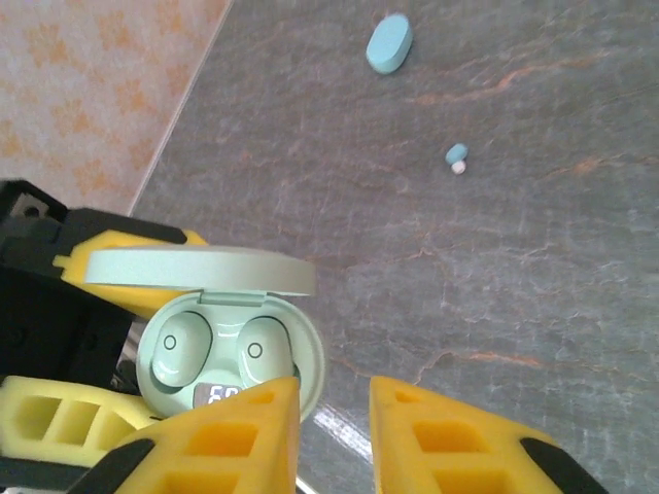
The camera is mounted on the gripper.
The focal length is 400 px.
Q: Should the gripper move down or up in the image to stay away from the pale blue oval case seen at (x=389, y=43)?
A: down
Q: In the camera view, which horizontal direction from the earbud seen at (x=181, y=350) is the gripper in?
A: right
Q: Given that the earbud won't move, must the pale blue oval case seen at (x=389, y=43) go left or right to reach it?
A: left
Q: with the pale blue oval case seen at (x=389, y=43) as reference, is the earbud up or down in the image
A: down
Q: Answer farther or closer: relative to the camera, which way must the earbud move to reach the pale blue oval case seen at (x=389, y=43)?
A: farther
